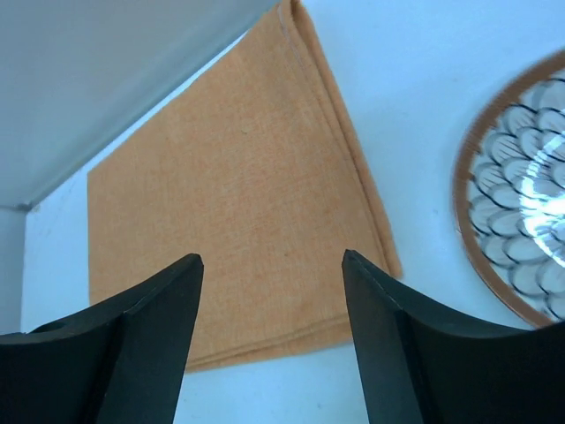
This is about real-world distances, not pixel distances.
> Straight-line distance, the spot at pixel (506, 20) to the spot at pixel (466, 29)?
roughly 2.9 cm
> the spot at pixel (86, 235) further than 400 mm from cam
yes
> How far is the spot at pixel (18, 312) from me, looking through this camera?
roughly 71.6 cm
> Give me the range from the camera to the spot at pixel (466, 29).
roughly 30.3 cm
